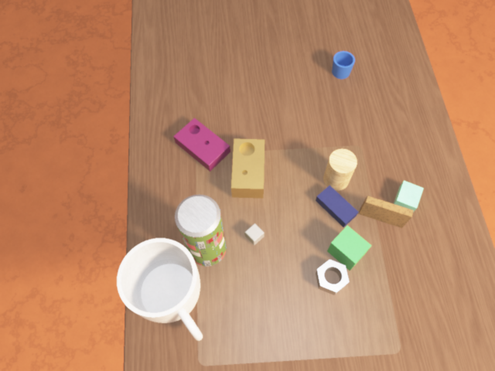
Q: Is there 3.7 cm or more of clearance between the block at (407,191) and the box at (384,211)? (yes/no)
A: no
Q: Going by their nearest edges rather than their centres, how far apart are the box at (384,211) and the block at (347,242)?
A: 4.1 cm
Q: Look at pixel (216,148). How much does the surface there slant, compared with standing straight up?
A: 90 deg
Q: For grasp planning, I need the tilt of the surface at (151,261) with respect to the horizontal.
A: 84 deg
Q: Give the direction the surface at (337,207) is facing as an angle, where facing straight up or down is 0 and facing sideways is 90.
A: 0 deg
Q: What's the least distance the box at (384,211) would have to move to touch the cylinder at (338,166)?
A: 3.8 cm
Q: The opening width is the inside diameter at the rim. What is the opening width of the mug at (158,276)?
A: 8.6 cm
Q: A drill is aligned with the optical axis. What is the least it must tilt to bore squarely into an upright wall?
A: 65 deg
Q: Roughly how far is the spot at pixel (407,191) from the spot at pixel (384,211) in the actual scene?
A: 5.8 cm
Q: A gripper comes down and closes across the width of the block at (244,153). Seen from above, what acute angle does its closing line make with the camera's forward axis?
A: 88 deg
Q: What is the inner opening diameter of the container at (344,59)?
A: 2.9 cm
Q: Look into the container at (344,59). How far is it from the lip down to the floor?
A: 2.9 cm
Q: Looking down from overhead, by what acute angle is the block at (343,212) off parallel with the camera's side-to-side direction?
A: 48 deg
